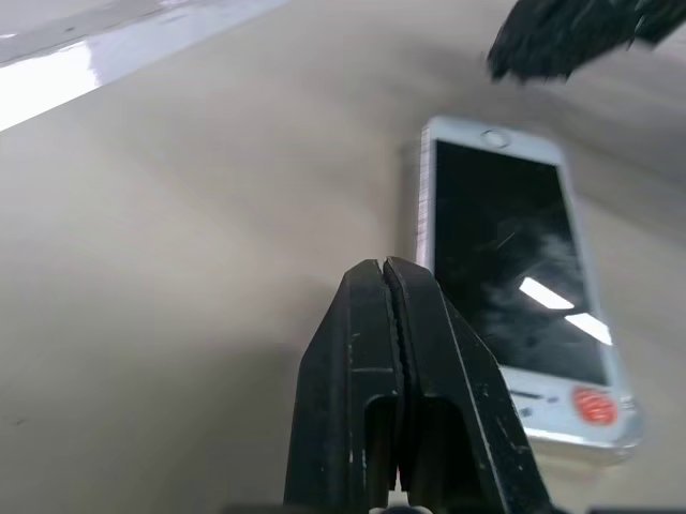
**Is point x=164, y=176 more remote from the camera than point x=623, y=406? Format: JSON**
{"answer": true}

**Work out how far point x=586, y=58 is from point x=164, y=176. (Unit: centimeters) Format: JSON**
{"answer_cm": 14.5}

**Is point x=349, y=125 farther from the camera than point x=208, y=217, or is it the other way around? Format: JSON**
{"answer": "point x=349, y=125"}

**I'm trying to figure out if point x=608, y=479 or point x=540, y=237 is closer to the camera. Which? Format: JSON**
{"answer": "point x=608, y=479"}

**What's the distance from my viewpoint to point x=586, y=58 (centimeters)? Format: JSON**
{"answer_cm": 13.7}

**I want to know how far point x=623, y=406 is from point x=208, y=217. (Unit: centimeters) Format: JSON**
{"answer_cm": 12.8}

